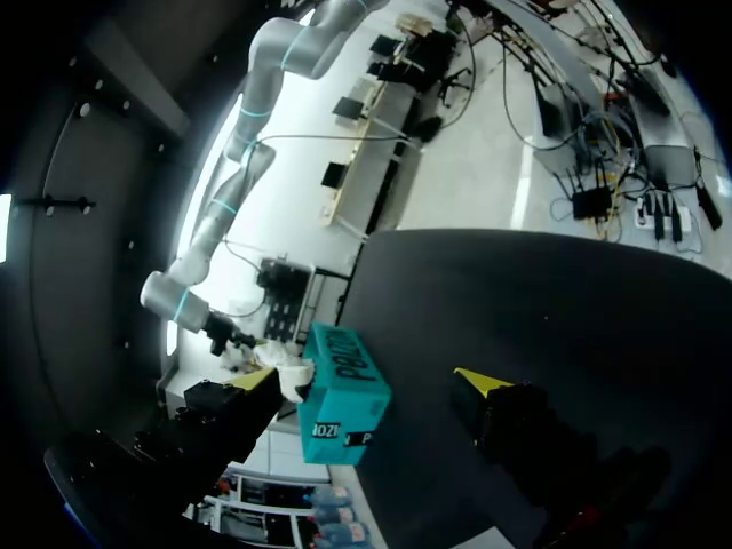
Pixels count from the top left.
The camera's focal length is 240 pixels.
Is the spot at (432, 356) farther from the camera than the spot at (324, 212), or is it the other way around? the spot at (324, 212)
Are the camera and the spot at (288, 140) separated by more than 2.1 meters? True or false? true
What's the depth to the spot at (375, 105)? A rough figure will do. approx. 2.5 meters
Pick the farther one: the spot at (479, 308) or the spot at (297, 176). the spot at (297, 176)
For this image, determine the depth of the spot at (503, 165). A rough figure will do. approx. 1.3 meters
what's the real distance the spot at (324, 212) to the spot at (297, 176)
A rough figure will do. approx. 0.6 meters
